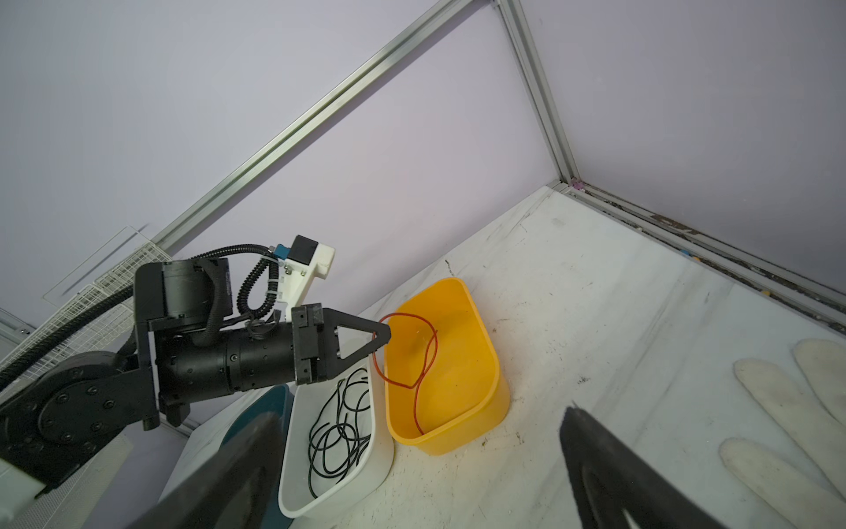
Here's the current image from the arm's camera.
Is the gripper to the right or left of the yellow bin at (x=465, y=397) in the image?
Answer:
Left.
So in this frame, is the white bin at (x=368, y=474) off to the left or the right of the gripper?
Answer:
Left.
